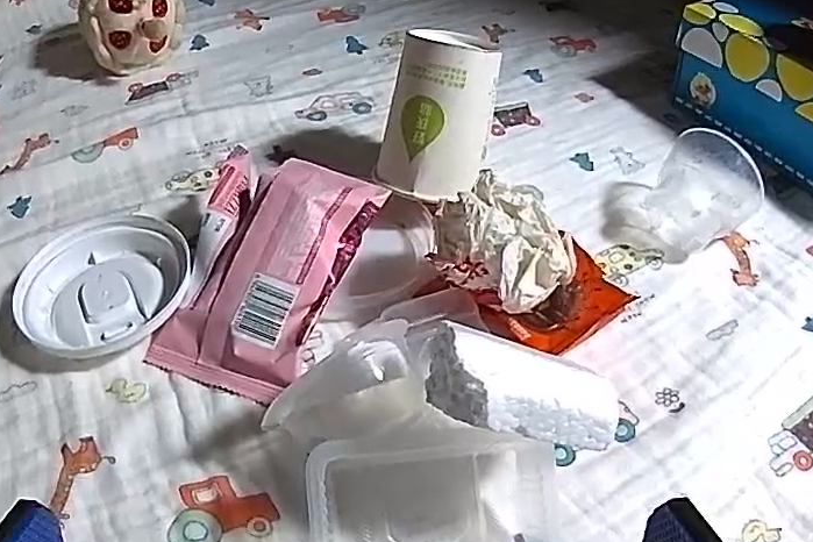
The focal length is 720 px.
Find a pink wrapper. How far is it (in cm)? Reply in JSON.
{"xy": [285, 264], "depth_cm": 33.0}
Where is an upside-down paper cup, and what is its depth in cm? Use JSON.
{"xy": [439, 111], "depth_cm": 35.9}
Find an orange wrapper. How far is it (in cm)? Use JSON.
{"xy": [570, 311], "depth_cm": 32.0}
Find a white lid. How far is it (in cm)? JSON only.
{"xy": [101, 293], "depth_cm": 35.6}
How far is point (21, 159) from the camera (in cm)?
45.6
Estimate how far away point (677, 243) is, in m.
0.39
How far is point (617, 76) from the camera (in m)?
0.52
